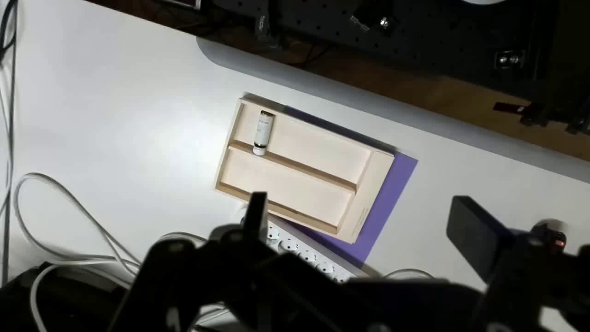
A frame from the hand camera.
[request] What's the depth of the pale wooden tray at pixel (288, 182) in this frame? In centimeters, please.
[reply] 63.4 centimeters
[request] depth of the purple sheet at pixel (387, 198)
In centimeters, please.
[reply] 63.5 centimeters
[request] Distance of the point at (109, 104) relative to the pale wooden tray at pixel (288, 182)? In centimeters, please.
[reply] 35.7 centimeters
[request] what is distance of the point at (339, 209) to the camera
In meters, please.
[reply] 0.644 meters
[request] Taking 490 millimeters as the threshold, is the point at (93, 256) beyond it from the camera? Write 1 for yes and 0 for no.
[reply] 1
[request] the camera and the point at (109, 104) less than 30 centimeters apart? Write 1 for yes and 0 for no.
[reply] 0
